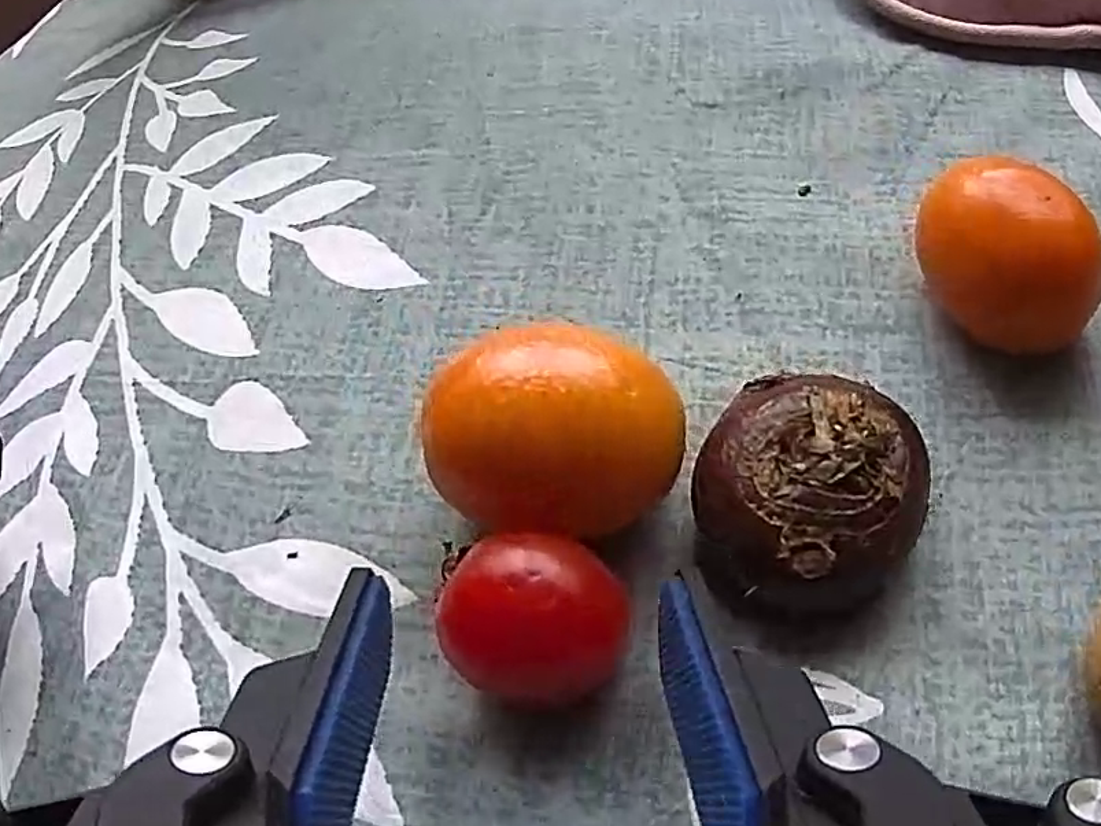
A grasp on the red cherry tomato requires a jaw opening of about 1.1 inches.
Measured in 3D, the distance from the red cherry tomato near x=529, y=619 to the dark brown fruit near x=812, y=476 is 1.9 inches.
